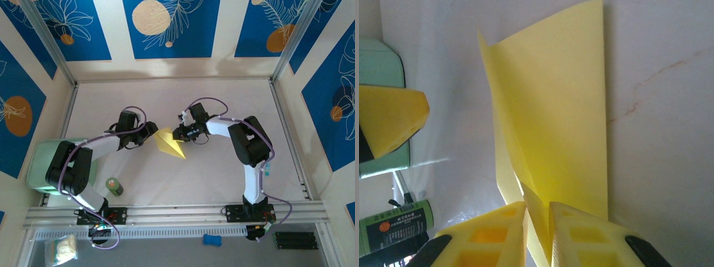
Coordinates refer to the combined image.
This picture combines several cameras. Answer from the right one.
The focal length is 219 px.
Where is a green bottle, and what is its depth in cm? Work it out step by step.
Location: (397, 223)
Opposite edges: (386, 210), (398, 242)
Span in the image = √((398 − 386)² + (242 − 210)²) = 34 px
Real span ≈ 4.9 cm
Distance = focal length × real span ÷ span in the image = 219 × 4.9 ÷ 34 = 31.6 cm
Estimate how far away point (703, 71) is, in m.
0.07
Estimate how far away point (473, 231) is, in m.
0.07
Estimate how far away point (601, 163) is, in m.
0.10
